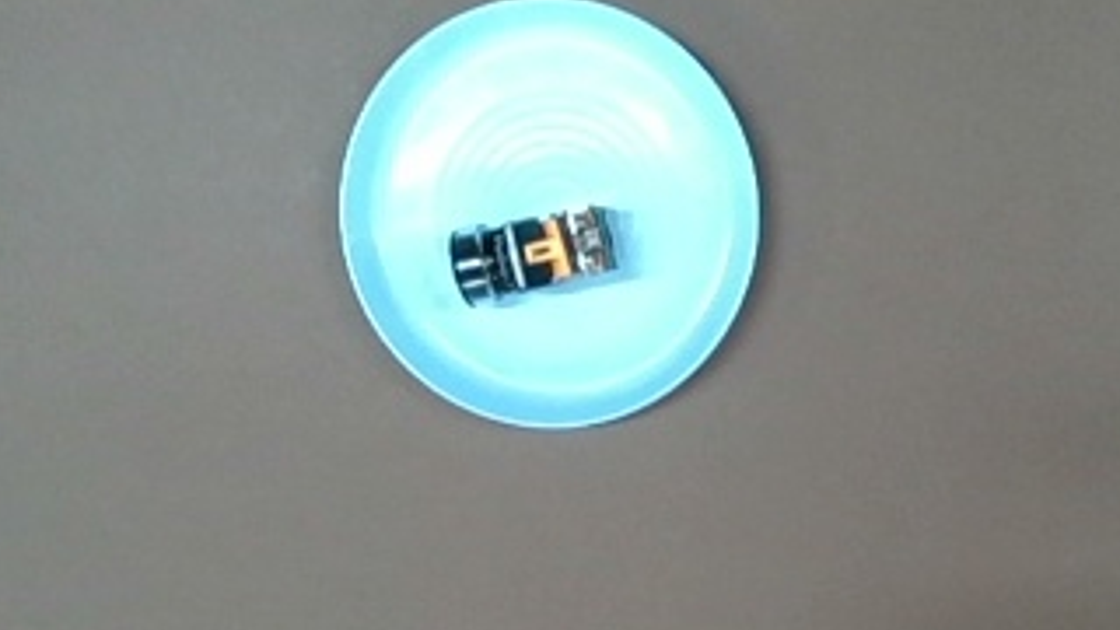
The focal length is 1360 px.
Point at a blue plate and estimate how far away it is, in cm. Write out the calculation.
Location: (544, 103)
Opposite edges: (341, 211), (757, 211)
Span in pixels = 757 - 341 = 416 px
Actual span ≈ 18.4 cm
Distance = focal length * actual span / span in pixels = 1360 * 18.4 / 416 = 60.2 cm
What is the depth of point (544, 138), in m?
0.60
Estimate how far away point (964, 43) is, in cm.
58.6
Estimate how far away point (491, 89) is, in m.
0.59
